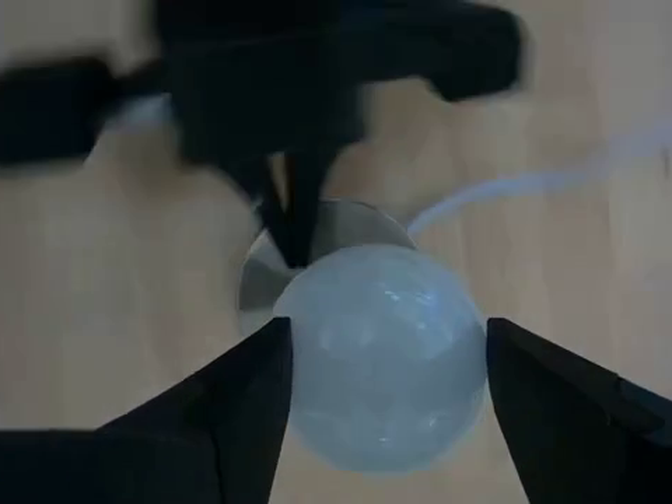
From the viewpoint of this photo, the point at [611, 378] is 72 mm away.
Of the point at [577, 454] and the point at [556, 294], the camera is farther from the point at [556, 294].
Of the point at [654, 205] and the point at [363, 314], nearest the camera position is the point at [363, 314].
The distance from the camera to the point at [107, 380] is 242 mm.
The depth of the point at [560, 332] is 260 mm.
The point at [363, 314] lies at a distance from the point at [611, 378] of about 51 mm.
